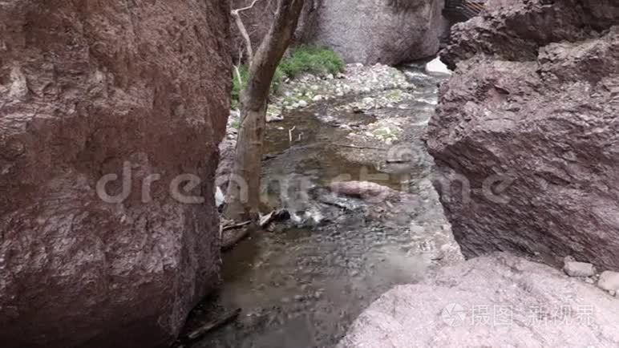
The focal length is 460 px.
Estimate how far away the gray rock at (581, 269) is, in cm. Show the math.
Edge pixels: (562, 268), (595, 269)
True span ≈ 16.5 cm
Span in pixels = √((595 - 562)² + (269 - 268)²) = 33 px
Depth = focal length · true span / span in pixels = 460 · 16.5 / 33 = 230.0 cm
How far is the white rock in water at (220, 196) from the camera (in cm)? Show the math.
Edge pixels: (217, 186), (220, 206)
True span ≈ 23.2 cm
Span in pixels = √((220 - 217)² + (206 - 186)²) = 20 px
Depth = focal length · true span / span in pixels = 460 · 23.2 / 20 = 533.6 cm
